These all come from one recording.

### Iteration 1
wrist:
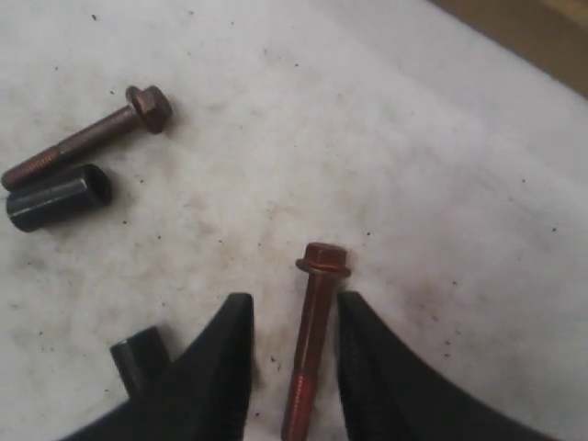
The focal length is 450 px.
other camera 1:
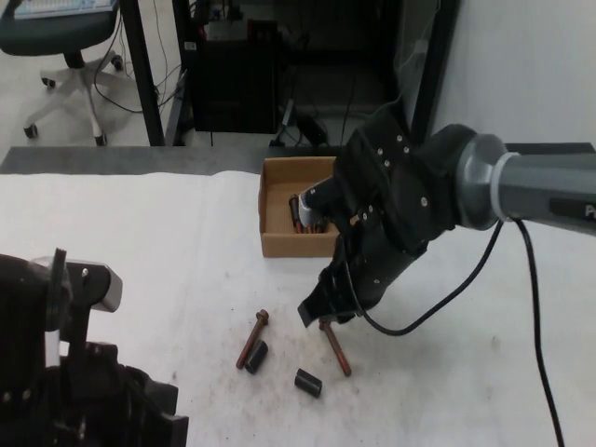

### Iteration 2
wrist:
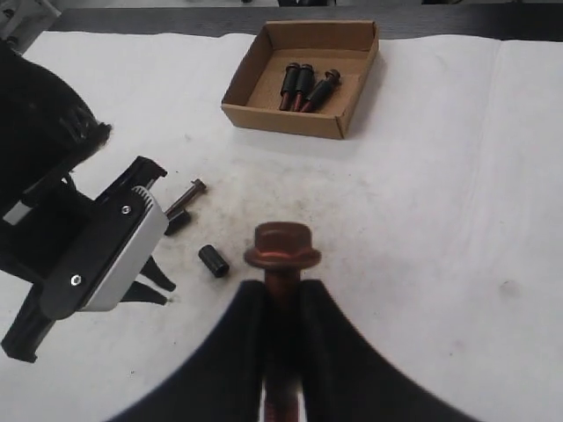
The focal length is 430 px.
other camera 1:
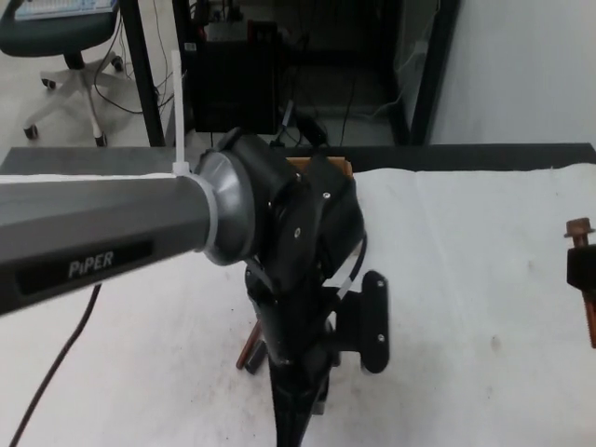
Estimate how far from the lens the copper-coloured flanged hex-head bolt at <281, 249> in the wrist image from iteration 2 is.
10.6cm.
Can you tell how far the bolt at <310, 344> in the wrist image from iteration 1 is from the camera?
16.4cm.
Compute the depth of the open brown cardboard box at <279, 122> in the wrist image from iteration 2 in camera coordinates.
50.6cm.
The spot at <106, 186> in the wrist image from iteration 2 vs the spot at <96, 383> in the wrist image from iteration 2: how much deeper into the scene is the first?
14.2cm.
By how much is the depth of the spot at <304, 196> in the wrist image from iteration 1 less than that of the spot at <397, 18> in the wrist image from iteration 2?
39.8cm.
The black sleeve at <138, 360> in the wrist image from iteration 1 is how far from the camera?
16.4cm.
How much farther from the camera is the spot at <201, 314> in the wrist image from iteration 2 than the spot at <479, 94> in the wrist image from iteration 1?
25.4cm.
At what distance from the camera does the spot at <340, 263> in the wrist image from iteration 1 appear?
16.8cm.
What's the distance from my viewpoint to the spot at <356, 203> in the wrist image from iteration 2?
44.5cm.
